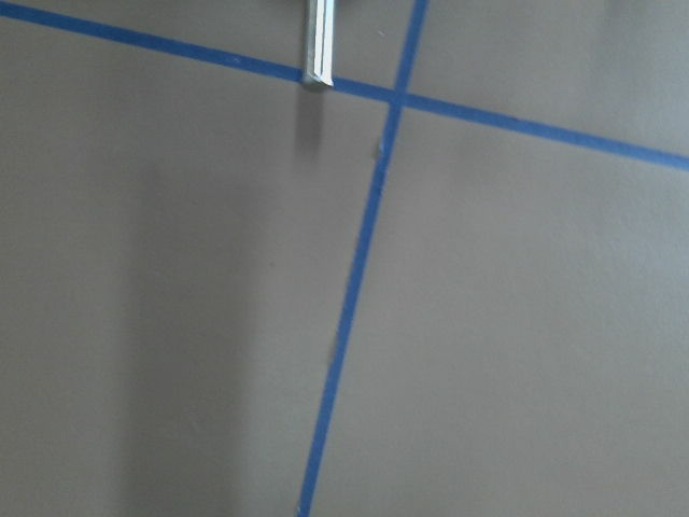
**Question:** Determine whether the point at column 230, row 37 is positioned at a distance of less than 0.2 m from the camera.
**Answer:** no

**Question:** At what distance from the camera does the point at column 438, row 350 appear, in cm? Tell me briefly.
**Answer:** The distance from the camera to the point at column 438, row 350 is 37.6 cm.

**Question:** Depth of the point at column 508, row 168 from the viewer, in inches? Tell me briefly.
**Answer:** From the lens, the point at column 508, row 168 is about 14.5 in away.

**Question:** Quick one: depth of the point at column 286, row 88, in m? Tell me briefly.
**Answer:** Along the camera's viewing axis, the point at column 286, row 88 is 0.356 m out.

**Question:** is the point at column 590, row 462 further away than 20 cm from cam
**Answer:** yes

